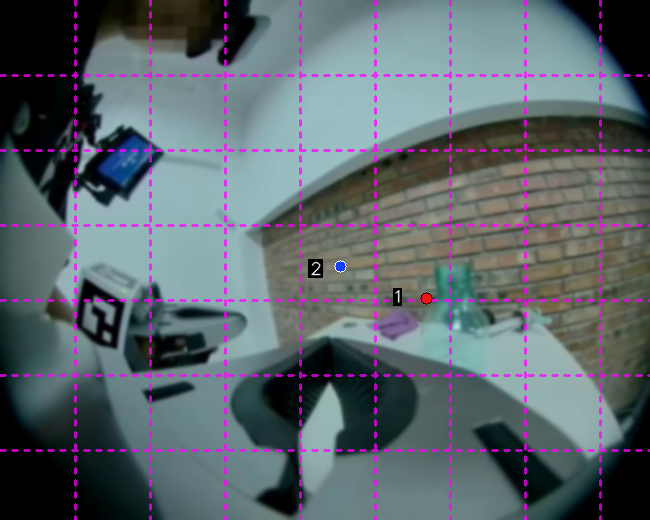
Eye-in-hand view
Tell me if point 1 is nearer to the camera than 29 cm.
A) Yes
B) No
B)
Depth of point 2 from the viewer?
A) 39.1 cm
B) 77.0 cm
B)
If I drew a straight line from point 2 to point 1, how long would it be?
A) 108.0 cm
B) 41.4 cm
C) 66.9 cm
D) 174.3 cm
B)
